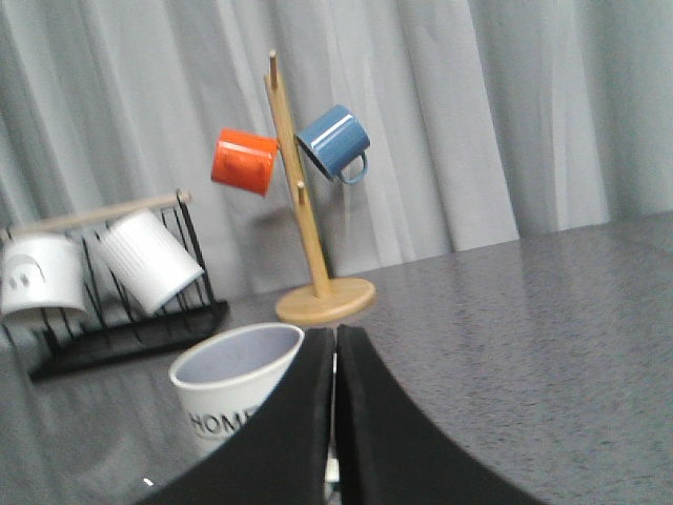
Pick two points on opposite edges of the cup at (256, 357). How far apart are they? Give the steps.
True size ≈ 8.1 cm
Edge pixels: (184, 412), (297, 327)
Size in the image = √((297 − 184)² + (412 − 327)²) = 141 px
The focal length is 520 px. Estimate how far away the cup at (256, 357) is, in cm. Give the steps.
Depth = focal length × true size ÷ size in the image = 520 × 8.1 ÷ 141 = 29.9 cm
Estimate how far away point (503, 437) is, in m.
0.339
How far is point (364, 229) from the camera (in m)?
0.783
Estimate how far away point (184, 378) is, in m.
0.321
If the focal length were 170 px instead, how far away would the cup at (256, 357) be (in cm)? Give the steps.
Depth = focal length × true size ÷ size in the image = 170 × 8.1 ÷ 141 = 9.8 cm
